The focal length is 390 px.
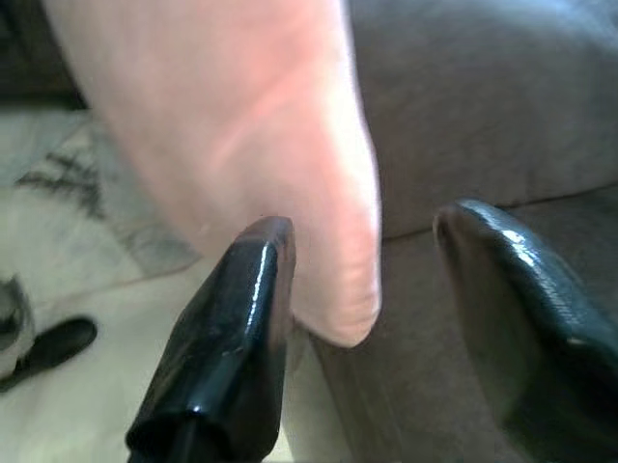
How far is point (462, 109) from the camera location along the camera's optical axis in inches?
14.58

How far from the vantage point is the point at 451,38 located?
0.386 metres

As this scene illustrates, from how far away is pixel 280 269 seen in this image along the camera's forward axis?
7.4cm

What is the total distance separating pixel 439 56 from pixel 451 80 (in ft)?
0.086

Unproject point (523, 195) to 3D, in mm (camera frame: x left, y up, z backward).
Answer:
(-235, 34, -429)

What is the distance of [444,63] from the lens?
1.221ft

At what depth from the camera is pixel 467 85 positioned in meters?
0.376

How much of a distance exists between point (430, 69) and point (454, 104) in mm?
40

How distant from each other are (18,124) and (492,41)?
0.896m

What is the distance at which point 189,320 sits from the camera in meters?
0.063

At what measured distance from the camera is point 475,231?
0.080 meters

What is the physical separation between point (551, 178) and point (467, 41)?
180mm

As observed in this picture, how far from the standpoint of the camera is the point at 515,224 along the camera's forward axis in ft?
0.252

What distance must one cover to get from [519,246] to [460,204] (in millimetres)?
23

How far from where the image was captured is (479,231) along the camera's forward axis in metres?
0.078

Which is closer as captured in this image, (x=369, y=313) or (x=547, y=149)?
(x=369, y=313)

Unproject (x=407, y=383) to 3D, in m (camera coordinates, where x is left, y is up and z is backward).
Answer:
(-0.099, -0.158, -0.392)

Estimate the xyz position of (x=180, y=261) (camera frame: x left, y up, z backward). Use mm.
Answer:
(274, -75, -827)

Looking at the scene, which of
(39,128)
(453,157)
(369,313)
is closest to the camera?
(369,313)

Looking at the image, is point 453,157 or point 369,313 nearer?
point 369,313

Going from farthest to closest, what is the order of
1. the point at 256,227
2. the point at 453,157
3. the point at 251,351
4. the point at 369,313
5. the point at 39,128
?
the point at 39,128, the point at 453,157, the point at 369,313, the point at 256,227, the point at 251,351
